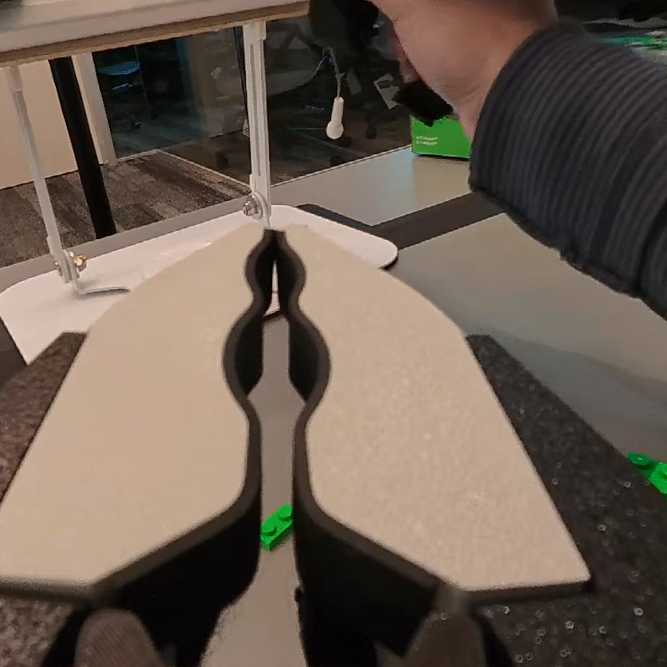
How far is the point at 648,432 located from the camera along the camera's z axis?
249 mm

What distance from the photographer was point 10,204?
10.205 ft

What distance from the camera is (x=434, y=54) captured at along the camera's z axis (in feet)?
0.79

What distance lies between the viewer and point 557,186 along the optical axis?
214 millimetres

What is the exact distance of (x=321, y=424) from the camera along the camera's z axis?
0.271 feet
